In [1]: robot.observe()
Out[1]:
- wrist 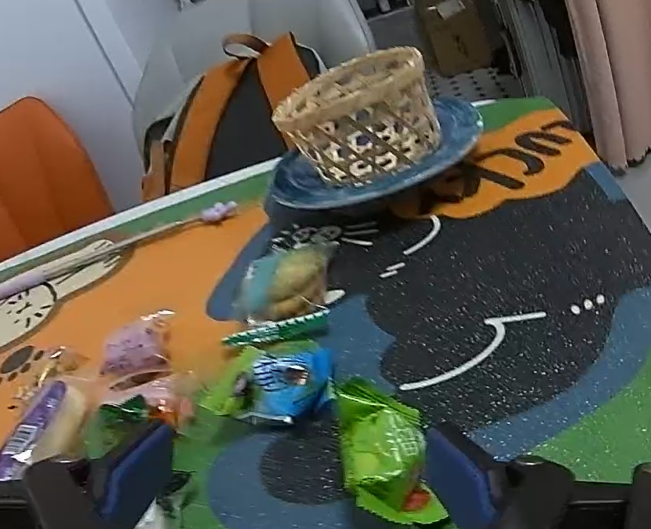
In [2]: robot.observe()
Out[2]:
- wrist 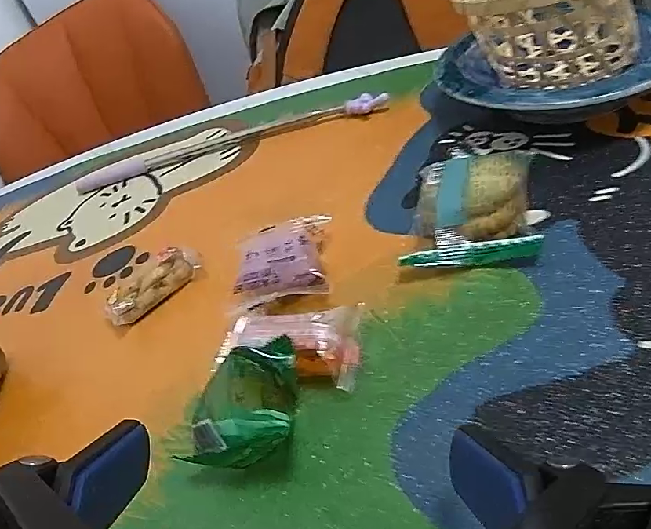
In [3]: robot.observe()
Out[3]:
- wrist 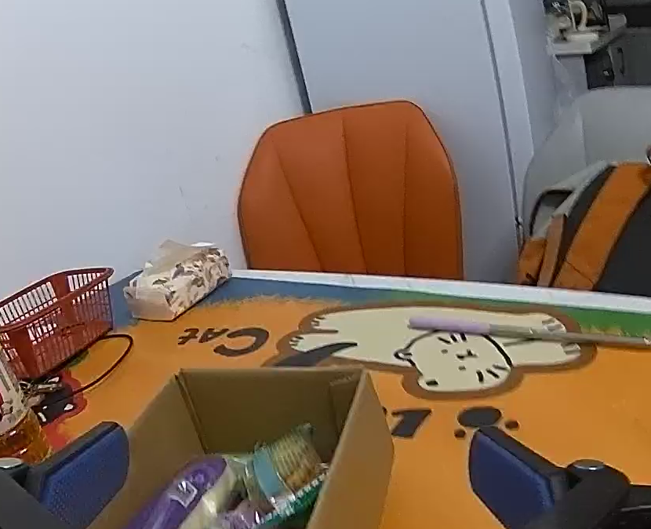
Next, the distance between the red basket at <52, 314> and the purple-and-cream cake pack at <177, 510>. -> 17.1 inches.
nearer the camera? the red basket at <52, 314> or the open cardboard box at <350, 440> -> The open cardboard box.
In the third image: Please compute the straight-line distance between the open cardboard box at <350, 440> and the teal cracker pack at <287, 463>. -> 2.0 inches.
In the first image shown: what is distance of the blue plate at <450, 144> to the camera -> 14.6 inches.
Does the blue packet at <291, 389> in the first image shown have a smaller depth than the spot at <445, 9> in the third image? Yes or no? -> Yes.
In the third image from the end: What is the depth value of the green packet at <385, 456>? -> 7.6 inches.
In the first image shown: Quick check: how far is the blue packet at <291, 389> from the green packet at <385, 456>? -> 2.9 inches.
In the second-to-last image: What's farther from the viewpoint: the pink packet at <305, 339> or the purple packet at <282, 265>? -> The purple packet.
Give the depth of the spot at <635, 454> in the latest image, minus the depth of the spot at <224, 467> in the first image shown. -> 4.7 inches.
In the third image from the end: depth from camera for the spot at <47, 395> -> 11.7 inches.
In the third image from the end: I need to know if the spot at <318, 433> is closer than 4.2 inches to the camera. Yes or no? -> No.
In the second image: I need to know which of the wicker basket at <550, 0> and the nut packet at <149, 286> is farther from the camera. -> The nut packet.
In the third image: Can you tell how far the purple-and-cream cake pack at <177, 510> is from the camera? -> 13.1 inches.
